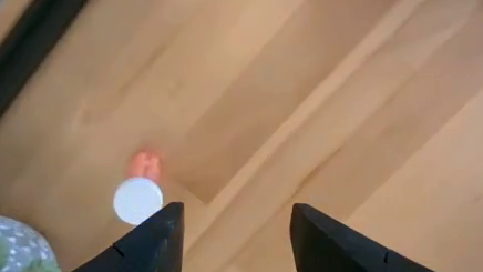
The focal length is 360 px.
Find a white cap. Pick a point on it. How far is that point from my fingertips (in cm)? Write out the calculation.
Where the fingertips would meet: pixel (239, 222), depth ~ 11.0 cm
White cap: pixel (139, 200), depth ~ 19.2 cm
Ahead = object depth - fingertip depth = 19.2 - 11.0 = 8.2 cm
Right of the fingertips ~ -4.6 cm
Down from the fingertips ~ 0.3 cm
Straight-line distance = sqrt(ahead**2 + right**2 + down**2) = sqrt(8.2**2 + (-4.6)**2 + 0.3**2) = 9.4 cm
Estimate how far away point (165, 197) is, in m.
0.255
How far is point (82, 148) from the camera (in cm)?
23.7
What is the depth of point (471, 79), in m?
0.259
